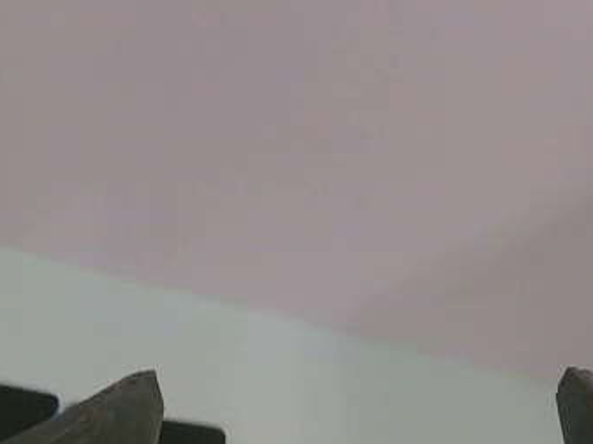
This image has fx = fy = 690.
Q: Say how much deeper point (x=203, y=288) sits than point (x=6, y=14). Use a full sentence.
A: The depth of point (x=203, y=288) exceeds that of point (x=6, y=14) by 14.0 cm.
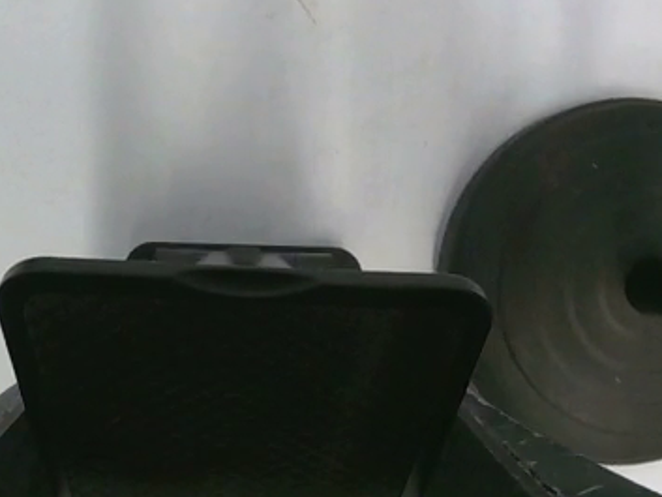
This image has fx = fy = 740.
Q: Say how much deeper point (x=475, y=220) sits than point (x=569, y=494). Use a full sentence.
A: The depth of point (x=475, y=220) exceeds that of point (x=569, y=494) by 14.5 cm.
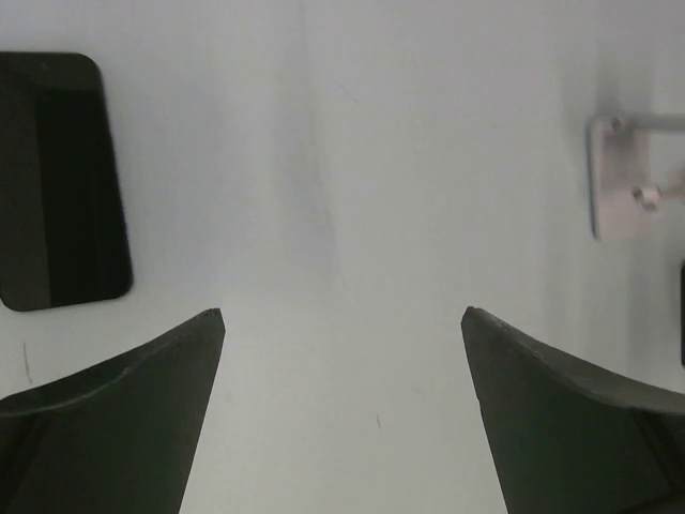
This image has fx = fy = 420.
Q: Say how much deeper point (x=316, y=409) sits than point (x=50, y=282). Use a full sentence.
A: The depth of point (x=316, y=409) exceeds that of point (x=50, y=282) by 6.2 cm.
